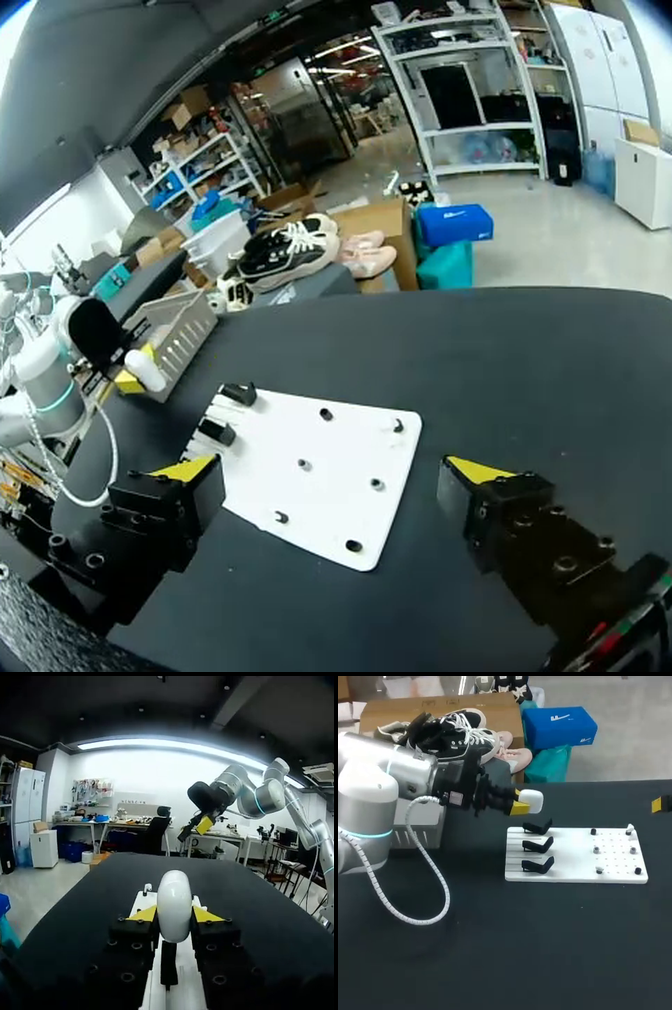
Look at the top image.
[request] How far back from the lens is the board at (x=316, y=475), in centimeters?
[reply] 26.9 centimeters.
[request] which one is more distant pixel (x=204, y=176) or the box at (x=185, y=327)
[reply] Pixel (x=204, y=176).
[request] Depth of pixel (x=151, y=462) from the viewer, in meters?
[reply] 0.377 meters.
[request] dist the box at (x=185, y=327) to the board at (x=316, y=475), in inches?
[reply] 15.9 inches.
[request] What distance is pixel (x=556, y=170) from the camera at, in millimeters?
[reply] 1816 millimeters.
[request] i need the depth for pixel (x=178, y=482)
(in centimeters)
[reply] 6.9 centimeters.
